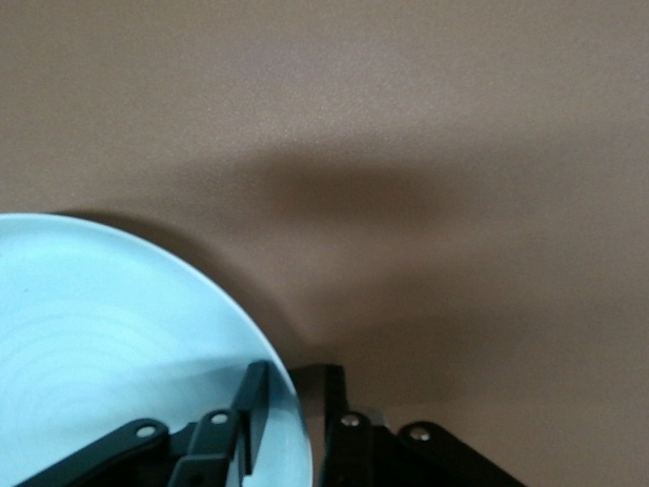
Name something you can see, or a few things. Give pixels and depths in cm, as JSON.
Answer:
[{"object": "plate", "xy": [92, 336], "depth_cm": 14.8}]

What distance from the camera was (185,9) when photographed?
0.13 meters

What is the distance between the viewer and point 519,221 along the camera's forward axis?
0.14 m

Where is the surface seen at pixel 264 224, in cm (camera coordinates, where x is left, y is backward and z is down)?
(2.1, -14.6, -0.7)

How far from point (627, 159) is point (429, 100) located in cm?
7.0

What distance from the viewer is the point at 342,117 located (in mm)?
138

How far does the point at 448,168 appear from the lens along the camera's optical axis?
13.9 cm

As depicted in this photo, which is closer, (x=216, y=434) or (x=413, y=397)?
(x=216, y=434)

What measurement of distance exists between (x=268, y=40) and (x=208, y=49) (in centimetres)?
2.0

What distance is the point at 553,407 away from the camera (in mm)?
154

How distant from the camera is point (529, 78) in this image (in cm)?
13.3

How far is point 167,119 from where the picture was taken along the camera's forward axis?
0.461ft

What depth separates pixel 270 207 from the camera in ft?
0.47

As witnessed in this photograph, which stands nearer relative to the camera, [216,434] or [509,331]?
[216,434]

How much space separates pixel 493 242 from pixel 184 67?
12.3 centimetres

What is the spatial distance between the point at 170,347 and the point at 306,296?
0.05 m

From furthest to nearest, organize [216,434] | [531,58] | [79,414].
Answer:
[79,414] → [531,58] → [216,434]

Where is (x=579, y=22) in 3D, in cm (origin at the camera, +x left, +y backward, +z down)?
(-8.2, -12.9, -7.1)
